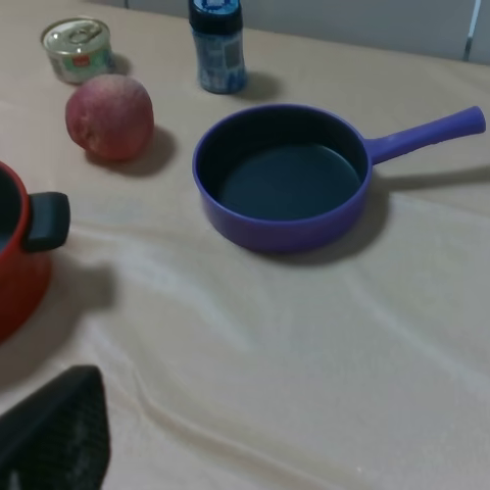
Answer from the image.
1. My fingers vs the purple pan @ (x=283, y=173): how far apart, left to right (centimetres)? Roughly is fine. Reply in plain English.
In the left-right direction, the purple pan @ (x=283, y=173) is displaced from the claw by 3 centimetres to the left.
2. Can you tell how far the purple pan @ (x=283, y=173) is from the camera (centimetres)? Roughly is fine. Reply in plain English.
The camera is separated from the purple pan @ (x=283, y=173) by 53 centimetres.
